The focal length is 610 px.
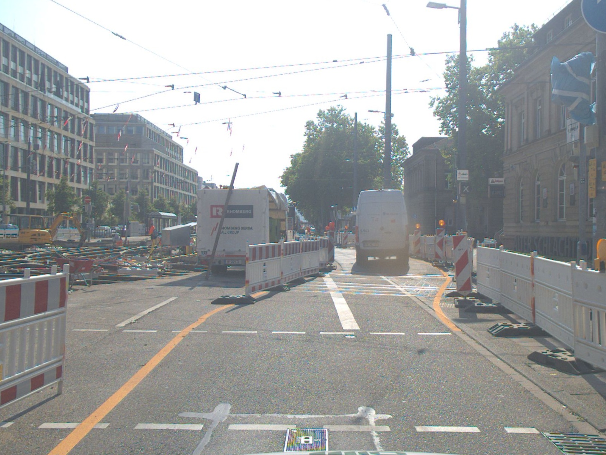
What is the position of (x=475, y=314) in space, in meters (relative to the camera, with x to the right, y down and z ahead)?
(2.94, 1.42, 10.36)

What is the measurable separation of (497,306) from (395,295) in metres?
2.82

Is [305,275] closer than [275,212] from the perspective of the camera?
Yes

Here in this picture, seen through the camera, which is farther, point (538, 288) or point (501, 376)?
point (538, 288)

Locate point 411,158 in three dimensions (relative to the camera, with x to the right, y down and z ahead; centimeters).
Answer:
(1342, -811, 7538)

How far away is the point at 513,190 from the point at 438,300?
1137 inches

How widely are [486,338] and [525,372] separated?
6.13 feet

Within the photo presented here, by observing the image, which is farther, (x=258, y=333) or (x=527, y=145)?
(x=527, y=145)

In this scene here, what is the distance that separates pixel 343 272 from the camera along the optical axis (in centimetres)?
1979

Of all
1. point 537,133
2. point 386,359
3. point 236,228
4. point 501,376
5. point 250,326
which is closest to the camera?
point 501,376

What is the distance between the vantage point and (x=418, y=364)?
667cm

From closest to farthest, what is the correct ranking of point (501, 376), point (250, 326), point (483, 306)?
point (501, 376) < point (250, 326) < point (483, 306)

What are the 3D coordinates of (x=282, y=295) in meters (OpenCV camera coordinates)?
(-0.43, 1.37, 12.87)

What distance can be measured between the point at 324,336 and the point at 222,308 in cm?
324

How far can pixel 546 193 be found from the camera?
31638 mm

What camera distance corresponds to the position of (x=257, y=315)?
10.2 m

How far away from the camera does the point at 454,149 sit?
6469cm

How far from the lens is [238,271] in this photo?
792 inches

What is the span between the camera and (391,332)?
28.5ft

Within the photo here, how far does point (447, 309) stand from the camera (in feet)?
35.8

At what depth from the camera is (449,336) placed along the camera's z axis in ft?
27.3

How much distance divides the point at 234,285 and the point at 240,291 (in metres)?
1.54

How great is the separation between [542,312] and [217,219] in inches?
422
